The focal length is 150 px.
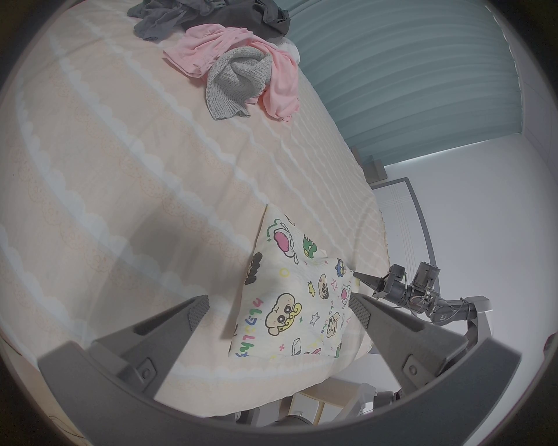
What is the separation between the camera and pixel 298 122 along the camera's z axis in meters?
0.41

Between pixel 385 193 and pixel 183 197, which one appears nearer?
pixel 183 197

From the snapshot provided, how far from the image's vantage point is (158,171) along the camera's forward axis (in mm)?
118

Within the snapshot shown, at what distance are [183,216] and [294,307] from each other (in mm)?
151

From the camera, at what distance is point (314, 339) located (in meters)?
0.18

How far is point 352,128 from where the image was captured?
123.3 centimetres

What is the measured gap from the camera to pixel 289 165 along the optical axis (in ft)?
1.01

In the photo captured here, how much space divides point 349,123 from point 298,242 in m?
1.54

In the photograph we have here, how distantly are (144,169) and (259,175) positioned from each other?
0.15 meters

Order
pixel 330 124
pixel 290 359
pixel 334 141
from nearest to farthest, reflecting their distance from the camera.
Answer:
1. pixel 290 359
2. pixel 334 141
3. pixel 330 124

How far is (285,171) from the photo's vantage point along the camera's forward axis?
0.29 metres

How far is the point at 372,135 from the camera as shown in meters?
1.23

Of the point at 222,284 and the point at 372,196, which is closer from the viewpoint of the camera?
the point at 222,284

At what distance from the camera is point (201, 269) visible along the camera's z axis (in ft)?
0.45

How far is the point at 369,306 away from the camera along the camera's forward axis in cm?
7.2

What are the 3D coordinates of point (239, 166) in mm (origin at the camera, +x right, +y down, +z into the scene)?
(-55, -79, 199)

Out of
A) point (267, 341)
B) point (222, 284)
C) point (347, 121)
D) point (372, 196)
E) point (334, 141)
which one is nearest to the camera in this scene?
point (267, 341)

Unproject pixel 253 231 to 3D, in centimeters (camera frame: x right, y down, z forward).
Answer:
(-3.4, 1.2, 19.7)

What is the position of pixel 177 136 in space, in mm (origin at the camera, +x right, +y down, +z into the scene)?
(-114, -97, 135)

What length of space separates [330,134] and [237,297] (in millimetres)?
870

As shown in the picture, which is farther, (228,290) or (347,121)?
(347,121)

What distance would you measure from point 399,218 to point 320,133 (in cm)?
102.5

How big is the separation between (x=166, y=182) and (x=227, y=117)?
146 mm
